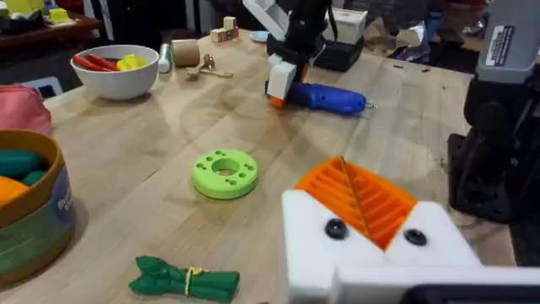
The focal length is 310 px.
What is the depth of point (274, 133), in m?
0.528
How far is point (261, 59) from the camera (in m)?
0.827
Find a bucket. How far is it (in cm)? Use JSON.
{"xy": [38, 228], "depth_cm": 27.4}
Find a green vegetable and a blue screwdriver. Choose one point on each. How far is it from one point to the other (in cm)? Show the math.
Green vegetable: at (186, 279), depth ≈ 28.4 cm
Blue screwdriver: at (328, 100), depth ≈ 58.2 cm
Gap in the image plane ≈ 29.0 cm
Depth gap = 58.2 - 28.4 = 29.8 cm
Straight-line distance = √(gap in the image plane² + depth gap²) = √(29.0² + 29.8²) = 41.6 cm
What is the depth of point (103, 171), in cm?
42.4
